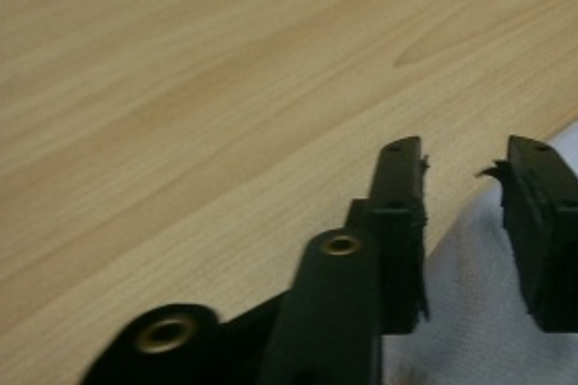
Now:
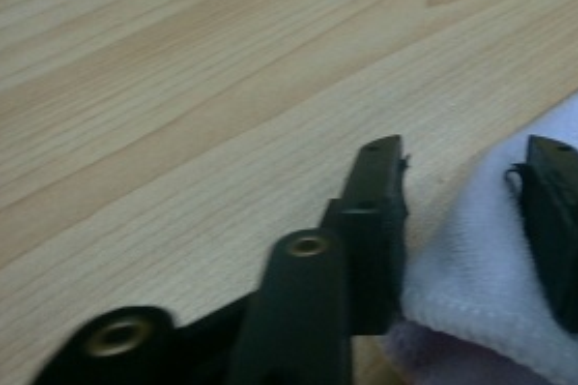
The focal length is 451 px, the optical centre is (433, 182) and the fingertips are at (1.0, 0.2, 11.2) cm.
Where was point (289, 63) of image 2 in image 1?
[274, 124]
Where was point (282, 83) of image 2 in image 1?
[269, 142]
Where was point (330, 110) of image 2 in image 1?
[310, 164]
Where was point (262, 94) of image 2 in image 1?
[251, 152]
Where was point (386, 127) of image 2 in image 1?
[359, 177]
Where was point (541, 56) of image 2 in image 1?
[496, 106]
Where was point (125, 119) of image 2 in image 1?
[134, 180]
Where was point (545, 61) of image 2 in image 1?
[500, 109]
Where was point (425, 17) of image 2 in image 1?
[393, 76]
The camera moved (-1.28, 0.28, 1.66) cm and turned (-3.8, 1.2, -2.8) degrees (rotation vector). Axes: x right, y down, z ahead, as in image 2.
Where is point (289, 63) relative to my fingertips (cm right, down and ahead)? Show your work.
In image 1: (274, 124)
Lens distortion: small
Corrected for the turn = (274, 124) rotated by (3.8, -1.2, 2.8) degrees = (265, 85)
Disparity in x = 265 - 289 = -24 px
Pixels from centre = 265 - 433 = -168 px
Depth = (focal length * move right - pixels from centre * move ahead) / disparity = (451 * (-1.28) - (-168) * 1.66) / (-24) = (-577.28 - (-278.88)) / (-24) = -298.4 / (-24) = 12.4 cm
Right of the camera = (x - centre x) * depth / focal length = (289 - 433) * 12.4 / 451 = -4.0 cm
Down from the camera = (y - centre y) * depth / focal length = (63 - 182) * 12.4 / 451 = -3.3 cm
Offset = (right, down, depth) - fingertips = (-4.0, -3.3, 12.4) - (1.0, 0.2, 11.2) = (-5.0, -3.5, 1.2) cm
Is that point where the fingertips would close? no
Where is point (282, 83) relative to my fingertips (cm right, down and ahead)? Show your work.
In image 1: (269, 142)
Lens distortion: small
Corrected for the turn = (269, 142) rotated by (3.8, -1.2, 2.8) degrees = (260, 103)
Disparity in x = 260 - 282 = -22 px
Pixels from centre = 260 - 433 = -173 px
Depth = (focal length * move right - pixels from centre * move ahead) / disparity = (451 * (-1.28) - (-173) * 1.66) / (-22) = (-577.28 - (-287.18)) / (-22) = -290.1 / (-22) = 13.2 cm
Right of the camera = (x - centre x) * depth / focal length = (282 - 433) * 13.2 / 451 = -4.4 cm
Down from the camera = (y - centre y) * depth / focal length = (83 - 182) * 13.2 / 451 = -2.9 cm
Offset = (right, down, depth) - fingertips = (-4.4, -2.9, 13.2) - (1.0, 0.2, 11.2) = (-5.4, -3.1, 2.0) cm
Is that point where the fingertips would close? no
